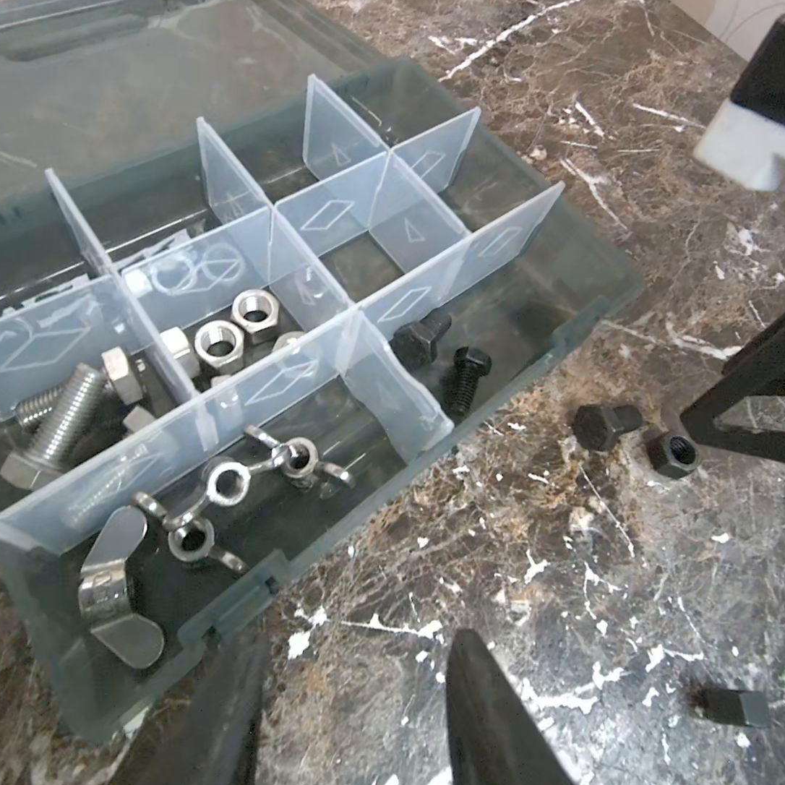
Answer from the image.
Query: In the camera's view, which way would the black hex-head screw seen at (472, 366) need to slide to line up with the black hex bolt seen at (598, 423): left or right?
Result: Right
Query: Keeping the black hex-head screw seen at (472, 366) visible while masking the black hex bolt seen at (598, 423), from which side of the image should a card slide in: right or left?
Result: Right
